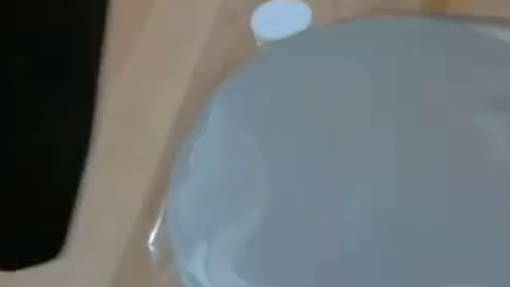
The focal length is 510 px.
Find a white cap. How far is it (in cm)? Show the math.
Location: (282, 16)
Edges: (253, 27), (310, 8)
Size in pixels = sqrt((310 - 253)**2 + (27 - 8)**2) = 60 px
True size ~ 2.6 cm
Depth = focal length * true size / size in pixels = 510 * 2.6 / 60 = 22.1 cm
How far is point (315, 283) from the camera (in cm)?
4.2
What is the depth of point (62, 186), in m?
0.062
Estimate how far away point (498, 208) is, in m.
0.044
